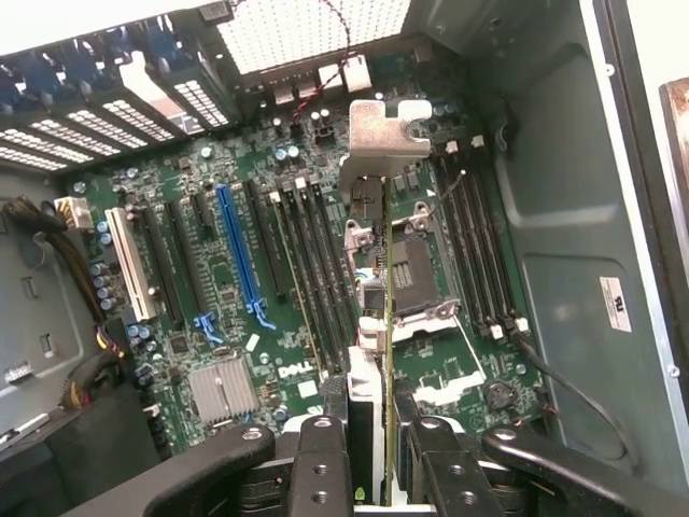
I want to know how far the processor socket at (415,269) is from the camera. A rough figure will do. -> Around 33 cm.
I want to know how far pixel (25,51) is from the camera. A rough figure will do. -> Around 17 cm.
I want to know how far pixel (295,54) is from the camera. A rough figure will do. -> Around 28 cm.
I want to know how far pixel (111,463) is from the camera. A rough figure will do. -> Around 26 cm.
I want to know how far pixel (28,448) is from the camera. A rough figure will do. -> Around 21 cm.
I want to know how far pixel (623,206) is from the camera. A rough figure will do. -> Around 20 cm.
